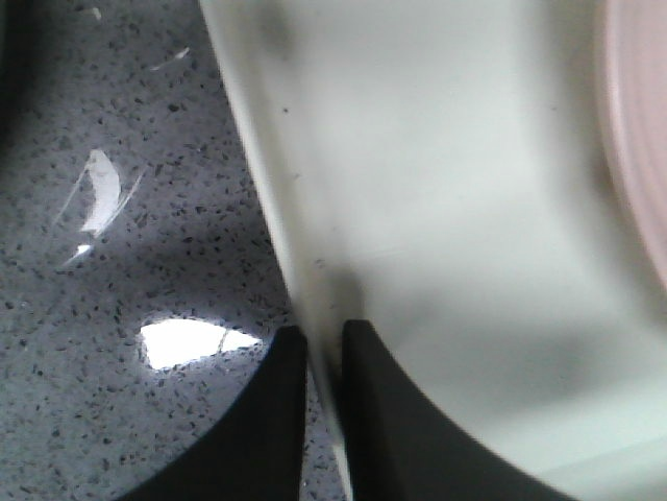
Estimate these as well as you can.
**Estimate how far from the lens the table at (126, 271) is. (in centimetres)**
It's roughly 13.2 centimetres from the lens.

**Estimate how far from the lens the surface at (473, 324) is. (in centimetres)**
It's roughly 14.0 centimetres from the lens.

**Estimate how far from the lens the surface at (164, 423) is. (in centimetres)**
It's roughly 13.9 centimetres from the lens.

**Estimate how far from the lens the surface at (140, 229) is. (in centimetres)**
It's roughly 13.0 centimetres from the lens.

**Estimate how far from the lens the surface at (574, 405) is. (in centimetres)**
It's roughly 14.2 centimetres from the lens.

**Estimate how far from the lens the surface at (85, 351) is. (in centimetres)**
It's roughly 13.4 centimetres from the lens.

